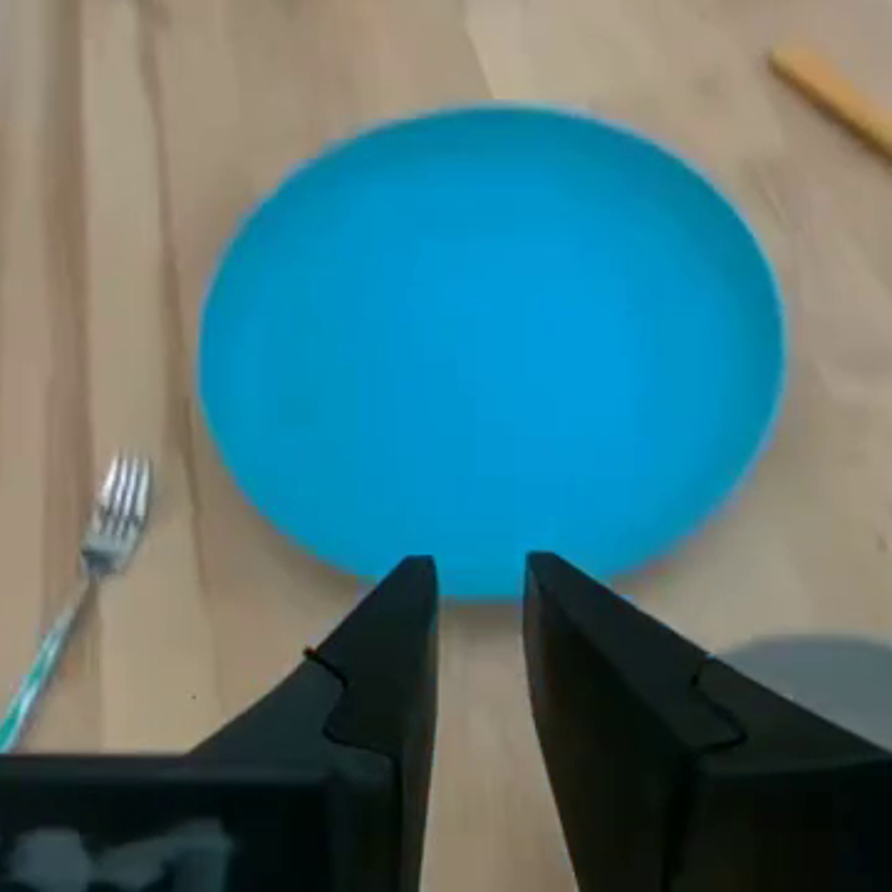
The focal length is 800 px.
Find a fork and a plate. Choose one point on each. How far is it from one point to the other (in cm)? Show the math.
Fork: at (117, 516), depth ≈ 33.8 cm
Plate: at (491, 350), depth ≈ 35.4 cm
Gap in the image plane ≈ 17.6 cm
Depth gap = 35.4 - 33.8 = 1.6 cm
Total distance = √(gap in the image plane² + depth gap²) = √(17.6² + 1.6²) = 17.7 cm
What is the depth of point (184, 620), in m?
0.319
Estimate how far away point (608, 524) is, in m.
0.303
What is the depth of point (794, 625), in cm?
29.6
